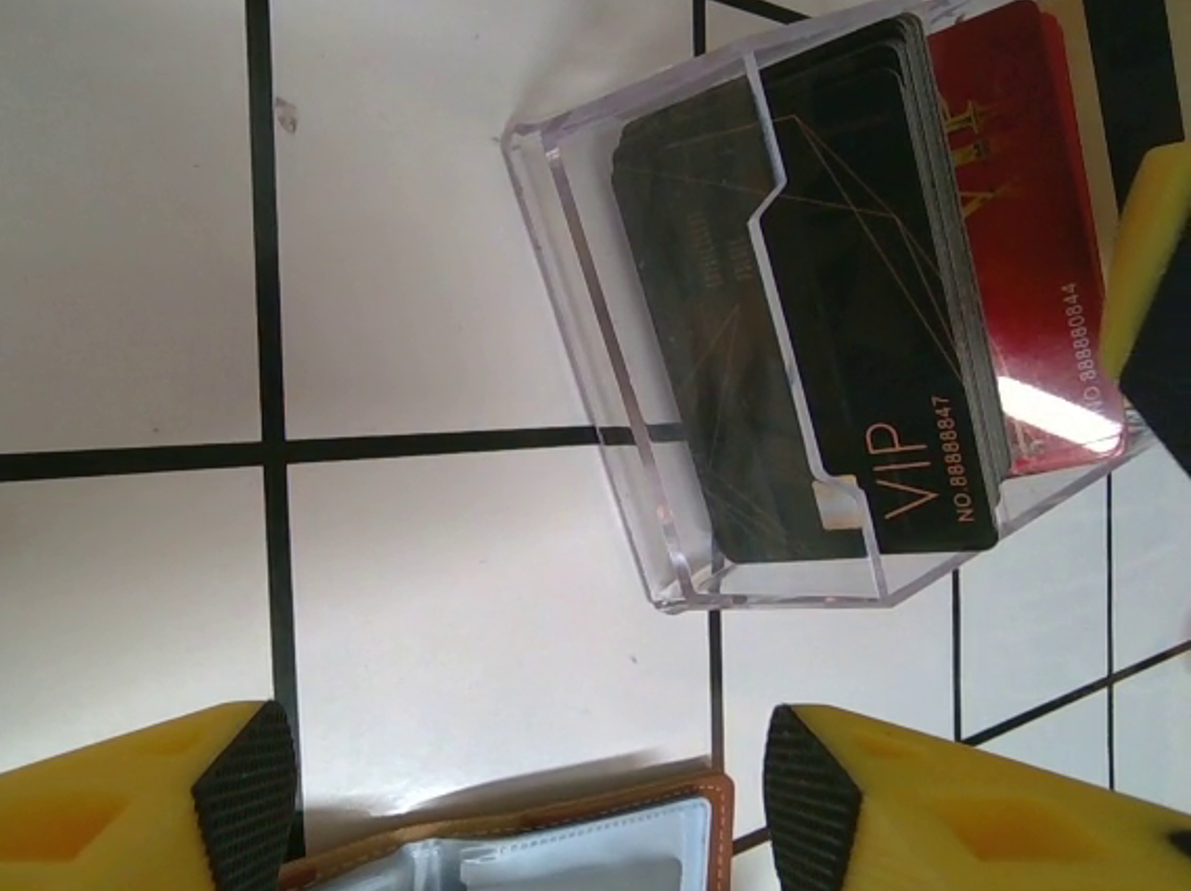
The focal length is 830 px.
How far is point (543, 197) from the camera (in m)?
0.16
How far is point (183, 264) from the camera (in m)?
0.13
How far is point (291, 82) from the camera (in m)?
0.14
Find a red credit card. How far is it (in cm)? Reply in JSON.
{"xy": [1003, 78], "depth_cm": 15.1}
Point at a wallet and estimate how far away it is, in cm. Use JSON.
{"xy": [626, 862], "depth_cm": 16.6}
